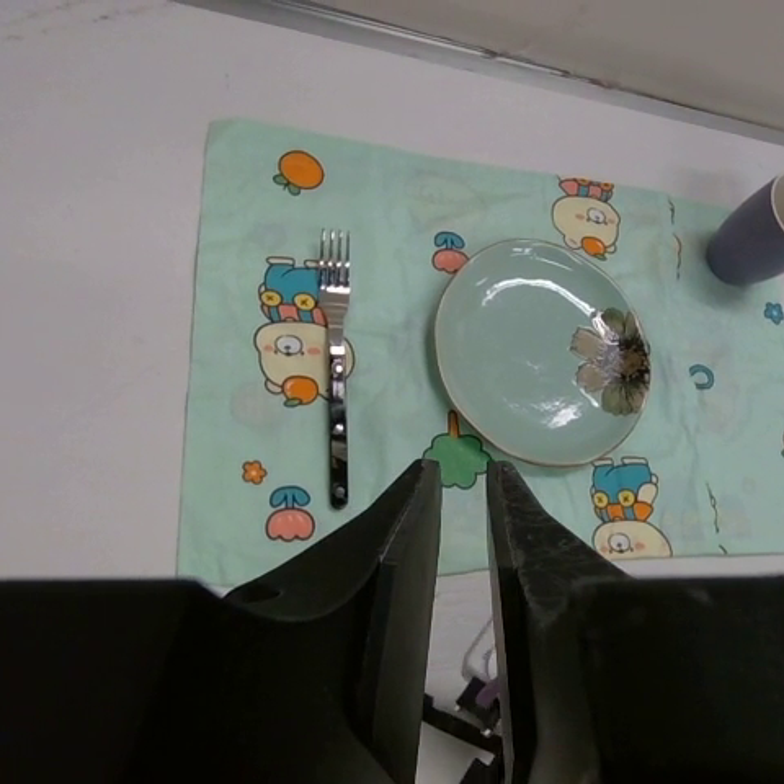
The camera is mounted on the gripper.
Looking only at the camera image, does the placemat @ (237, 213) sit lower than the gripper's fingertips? No.
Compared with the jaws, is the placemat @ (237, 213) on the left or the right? To line up with the placemat @ (237, 213), the gripper must shift left.
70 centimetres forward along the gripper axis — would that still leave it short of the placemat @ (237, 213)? No.
